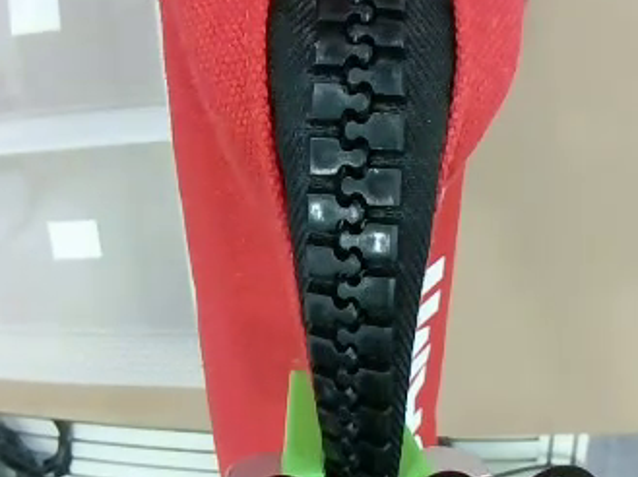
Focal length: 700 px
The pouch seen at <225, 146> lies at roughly 101 millimeters from the camera.
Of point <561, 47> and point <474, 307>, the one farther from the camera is point <474, 307>.
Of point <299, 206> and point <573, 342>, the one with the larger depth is point <573, 342>.
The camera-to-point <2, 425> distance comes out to 874 millimeters.
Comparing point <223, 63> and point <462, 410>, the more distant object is point <462, 410>.
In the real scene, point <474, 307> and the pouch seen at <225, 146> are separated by 521 millimeters, point to point.
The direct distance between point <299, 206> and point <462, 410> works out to 577 millimeters.
